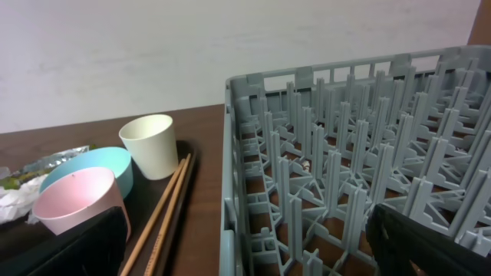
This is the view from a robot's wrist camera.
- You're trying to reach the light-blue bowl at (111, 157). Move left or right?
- Left
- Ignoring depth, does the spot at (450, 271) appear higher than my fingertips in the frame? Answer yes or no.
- No
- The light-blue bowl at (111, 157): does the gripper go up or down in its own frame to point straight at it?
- Down
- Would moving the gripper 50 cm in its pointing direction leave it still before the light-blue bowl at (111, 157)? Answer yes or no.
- No
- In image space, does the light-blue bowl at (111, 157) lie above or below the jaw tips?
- Above
